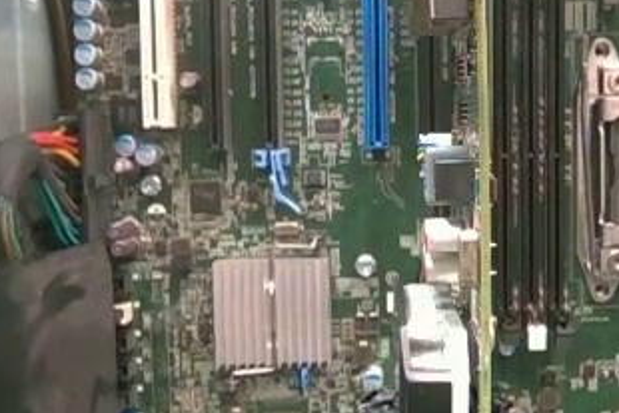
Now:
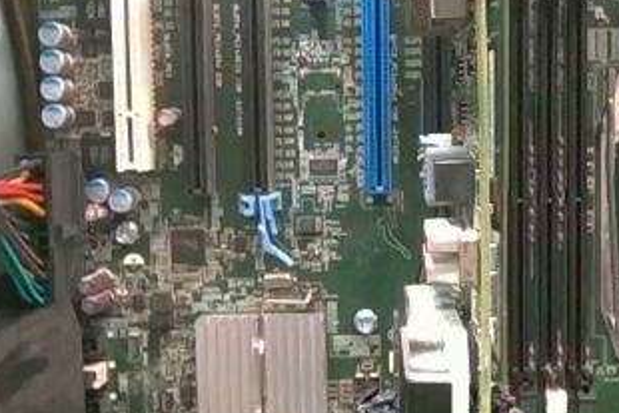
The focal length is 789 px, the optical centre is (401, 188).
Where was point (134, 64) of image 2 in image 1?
[159, 32]
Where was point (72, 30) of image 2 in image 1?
[103, 3]
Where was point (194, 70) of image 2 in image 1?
[212, 39]
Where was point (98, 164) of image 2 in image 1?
[126, 122]
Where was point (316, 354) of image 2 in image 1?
[321, 295]
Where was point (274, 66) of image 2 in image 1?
[284, 35]
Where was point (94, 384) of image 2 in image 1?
[122, 320]
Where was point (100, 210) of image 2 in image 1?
[128, 163]
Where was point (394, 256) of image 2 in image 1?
[391, 206]
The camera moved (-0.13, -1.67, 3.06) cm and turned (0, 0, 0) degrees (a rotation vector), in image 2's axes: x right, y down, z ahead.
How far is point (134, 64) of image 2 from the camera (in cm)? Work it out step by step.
In image 1: (159, 32)
Lens distortion: small
With the camera's turn undone = (159, 32) rotated by (0, 0, 0) degrees = (159, 32)
Shift in y = 32 - 64 = -32 px
Pixels from centre = 32 - 188 = -156 px
Depth = (focal length * move down - pixels from centre * move ahead) / shift = (789 * (-1.67) - (-156) * 3.06) / (-32) = (-1317.63 - (-477.36)) / (-32) = -840.27 / (-32) = 26.3 cm
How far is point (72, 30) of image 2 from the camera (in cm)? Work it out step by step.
In image 1: (103, 3)
Lens distortion: small
With the camera's turn undone = (103, 3) rotated by (0, 0, 0) degrees = (103, 3)
Shift in x = 103 - 72 = 31 px
Pixels from centre = 103 - 401 = -298 px
Depth = (focal length * move right - pixels from centre * move ahead) / shift = (789 * (-0.13) - (-298) * 3.06) / 31 = (-102.57 - (-911.88)) / 31 = 809.31 / 31 = 26.1 cm
